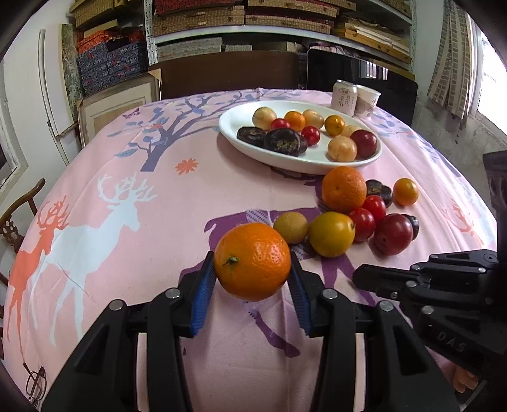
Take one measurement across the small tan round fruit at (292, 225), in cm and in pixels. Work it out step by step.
Physical size: about 2.7 cm
Edge pixels: (281, 214), (304, 238)
Apparent size = sqrt((304 - 281)^2 + (238 - 214)^2) = 33 px
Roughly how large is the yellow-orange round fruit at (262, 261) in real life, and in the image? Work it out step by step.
Physical size: about 4.1 cm
Edge pixels: (214, 261), (290, 261)
Apparent size = 290 - 214 = 76 px
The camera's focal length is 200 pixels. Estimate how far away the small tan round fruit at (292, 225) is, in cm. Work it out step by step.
Depth = focal length * physical size / apparent size = 200 * 2.7 / 33 = 16.4 cm
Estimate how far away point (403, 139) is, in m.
0.329
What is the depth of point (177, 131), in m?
0.324
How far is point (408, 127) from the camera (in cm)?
37.3
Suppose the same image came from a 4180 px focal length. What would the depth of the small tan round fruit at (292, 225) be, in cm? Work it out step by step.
Depth = focal length * physical size / apparent size = 4180 * 2.7 / 33 = 342.0 cm
